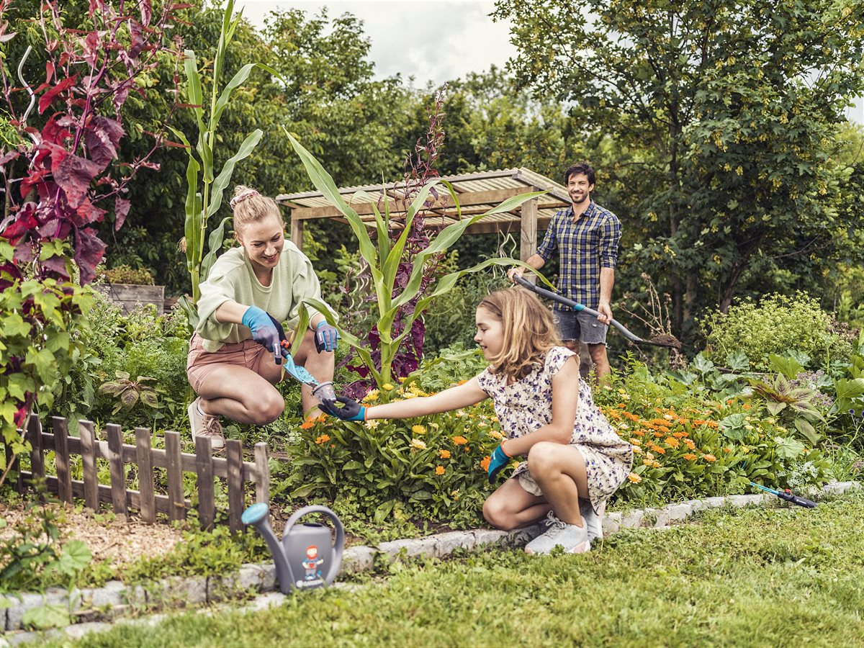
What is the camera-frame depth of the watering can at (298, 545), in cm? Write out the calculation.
Opposite edges: (242, 523), (342, 524)
Actual size across the line of sight ≈ 31.6 cm
Size in the image = √((342 - 242)² + (524 - 523)²) = 100 px
Focal length ≈ 750 px
Distance from the camera = focal length · actual size / size in the image = 750 · 31.6 / 100 = 237.0 cm
